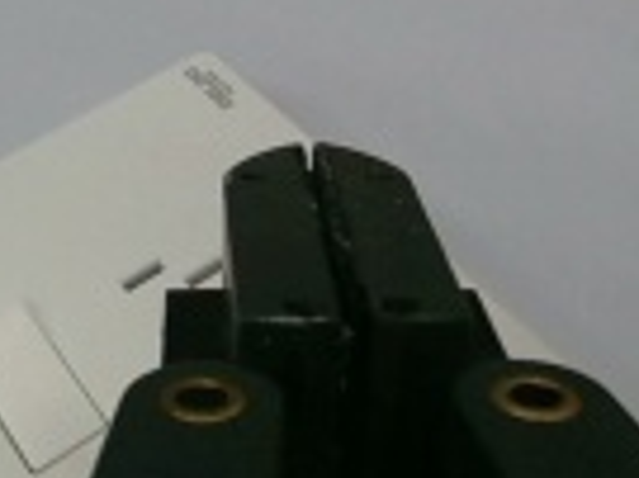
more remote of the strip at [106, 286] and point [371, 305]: The strip at [106, 286]
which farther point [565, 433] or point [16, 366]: Point [16, 366]
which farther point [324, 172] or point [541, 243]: Point [541, 243]
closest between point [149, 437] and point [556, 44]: Point [149, 437]
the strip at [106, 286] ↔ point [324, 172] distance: 8 centimeters
